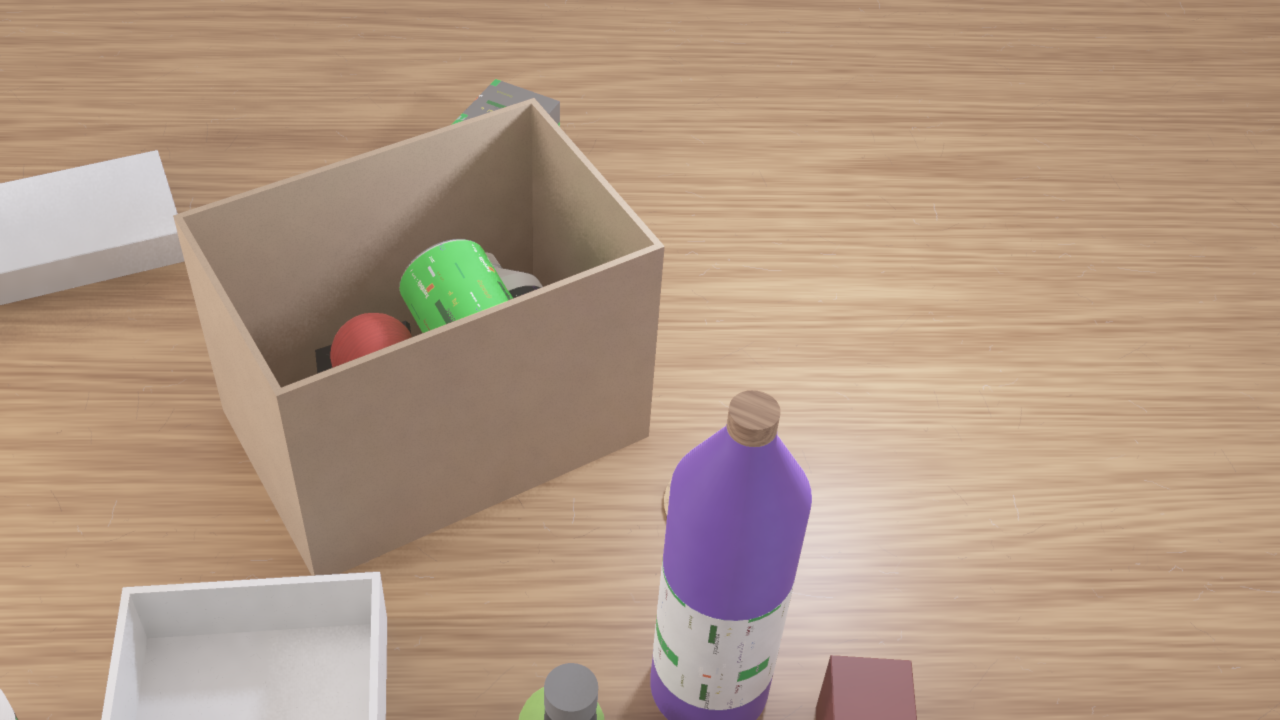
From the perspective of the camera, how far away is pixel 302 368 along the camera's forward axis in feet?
3.997

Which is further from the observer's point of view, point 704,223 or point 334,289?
point 704,223

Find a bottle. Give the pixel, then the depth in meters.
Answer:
(728, 567), 0.869 meters

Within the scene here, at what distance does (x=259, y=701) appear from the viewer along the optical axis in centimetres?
102.4

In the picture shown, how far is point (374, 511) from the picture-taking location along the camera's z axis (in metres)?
1.075

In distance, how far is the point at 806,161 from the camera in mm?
1467

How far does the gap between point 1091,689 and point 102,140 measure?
3.478ft

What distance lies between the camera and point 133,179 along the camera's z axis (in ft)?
4.408

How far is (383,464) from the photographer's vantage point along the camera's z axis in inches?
41.05

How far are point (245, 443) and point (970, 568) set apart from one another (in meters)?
0.591

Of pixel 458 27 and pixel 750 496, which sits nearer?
pixel 750 496

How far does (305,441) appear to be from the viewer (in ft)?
3.214

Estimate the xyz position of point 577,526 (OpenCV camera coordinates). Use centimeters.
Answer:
(-5.0, 13.3, 114.5)

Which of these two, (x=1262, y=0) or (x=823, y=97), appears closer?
(x=823, y=97)

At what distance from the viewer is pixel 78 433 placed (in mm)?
1184

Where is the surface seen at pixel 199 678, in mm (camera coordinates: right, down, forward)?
(-319, 230, 1034)

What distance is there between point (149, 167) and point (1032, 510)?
34.05 inches

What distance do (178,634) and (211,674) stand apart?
0.043m
